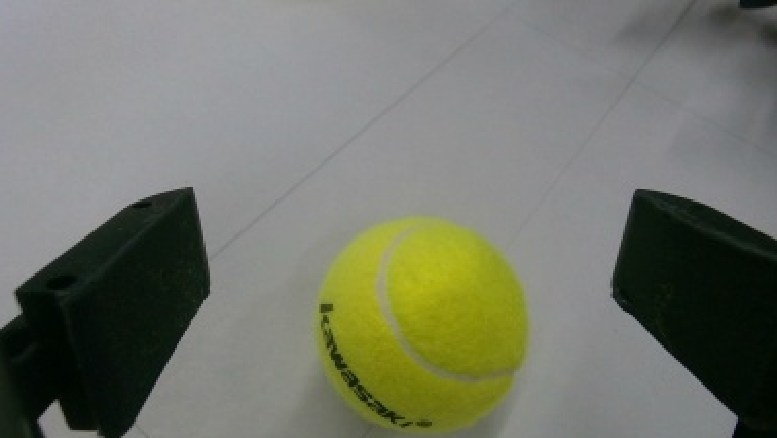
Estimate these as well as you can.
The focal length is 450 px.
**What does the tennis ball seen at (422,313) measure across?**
59 mm

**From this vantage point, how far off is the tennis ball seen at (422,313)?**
112 mm

